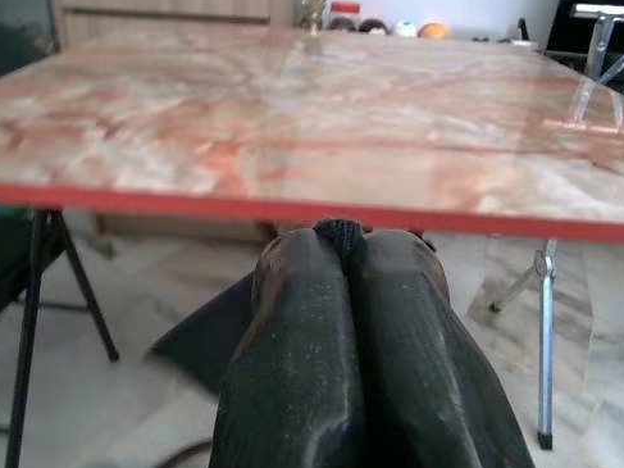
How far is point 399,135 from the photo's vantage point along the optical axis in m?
0.54

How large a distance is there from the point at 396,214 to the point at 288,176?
9.8 cm

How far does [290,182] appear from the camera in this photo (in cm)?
42.7

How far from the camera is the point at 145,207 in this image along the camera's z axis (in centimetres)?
40.1

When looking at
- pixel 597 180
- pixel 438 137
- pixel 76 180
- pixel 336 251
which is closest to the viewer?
pixel 336 251

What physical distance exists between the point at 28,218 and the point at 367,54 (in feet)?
2.22

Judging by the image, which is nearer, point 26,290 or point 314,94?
point 314,94

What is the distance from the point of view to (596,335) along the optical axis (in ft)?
4.67

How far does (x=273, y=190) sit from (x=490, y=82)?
517 millimetres

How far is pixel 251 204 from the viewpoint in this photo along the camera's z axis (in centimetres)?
39.8

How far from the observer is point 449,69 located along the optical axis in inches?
33.23

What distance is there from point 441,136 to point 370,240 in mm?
480

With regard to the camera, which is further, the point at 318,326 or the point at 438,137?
the point at 438,137

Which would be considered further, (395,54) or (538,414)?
(538,414)

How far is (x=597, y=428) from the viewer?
1152 mm

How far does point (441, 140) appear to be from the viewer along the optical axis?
0.54m

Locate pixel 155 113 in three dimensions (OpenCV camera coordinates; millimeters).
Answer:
(-169, -130, 559)

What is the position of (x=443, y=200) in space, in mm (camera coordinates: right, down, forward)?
(105, -27, 416)

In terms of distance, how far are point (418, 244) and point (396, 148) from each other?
0.43 metres

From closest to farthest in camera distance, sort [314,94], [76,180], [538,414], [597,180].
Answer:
[76,180], [597,180], [314,94], [538,414]

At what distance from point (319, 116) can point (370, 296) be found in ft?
1.74

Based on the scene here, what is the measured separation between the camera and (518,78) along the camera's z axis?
2.718ft

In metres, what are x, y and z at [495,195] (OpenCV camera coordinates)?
(0.151, -0.032, 0.430)
